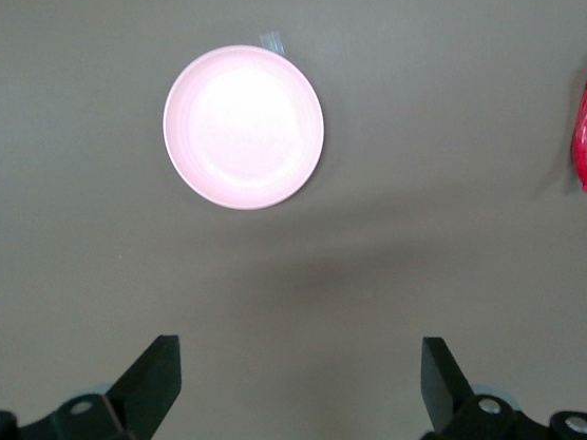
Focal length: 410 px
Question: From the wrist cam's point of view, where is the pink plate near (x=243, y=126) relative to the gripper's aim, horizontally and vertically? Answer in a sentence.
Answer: The in-plane displacement between the gripper axis and the pink plate near (x=243, y=126) amounts to 9.7 centimetres left and 11.3 centimetres up.

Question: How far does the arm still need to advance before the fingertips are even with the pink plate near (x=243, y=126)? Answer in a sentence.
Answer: The approach depth from the fingertips to the pink plate near (x=243, y=126) is about 36.2 centimetres.

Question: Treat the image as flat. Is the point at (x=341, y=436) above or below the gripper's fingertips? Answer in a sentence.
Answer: In the image, the point at (x=341, y=436) is below the gripper's fingertips.

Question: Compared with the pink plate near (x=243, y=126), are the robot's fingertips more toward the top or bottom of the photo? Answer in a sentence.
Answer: The robot's fingertips are nearer the bottom of the photo than the pink plate near (x=243, y=126).

